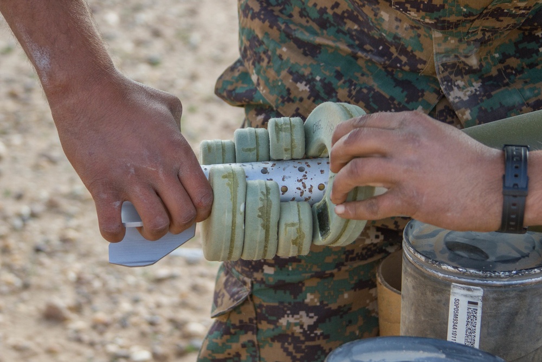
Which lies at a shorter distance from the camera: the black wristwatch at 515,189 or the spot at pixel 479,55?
Looking at the black wristwatch at 515,189 and the spot at pixel 479,55, the camera sits closer to the black wristwatch at 515,189.
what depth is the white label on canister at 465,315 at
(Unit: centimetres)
The camera is separated from the white label on canister at 465,315 by 80.8 centimetres.
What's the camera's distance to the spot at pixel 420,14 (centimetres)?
Relative to the camera, the spot at pixel 420,14 sits at a depth of 95.1 centimetres.
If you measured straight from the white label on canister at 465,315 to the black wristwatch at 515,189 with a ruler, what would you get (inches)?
Measured point to point, the white label on canister at 465,315 and the black wristwatch at 515,189 are 4.5 inches apart.
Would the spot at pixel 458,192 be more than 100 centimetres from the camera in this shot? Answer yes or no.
no
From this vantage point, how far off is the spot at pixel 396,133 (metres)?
The z-distance from the camera to the spot at pixel 396,133 is 0.777 metres.
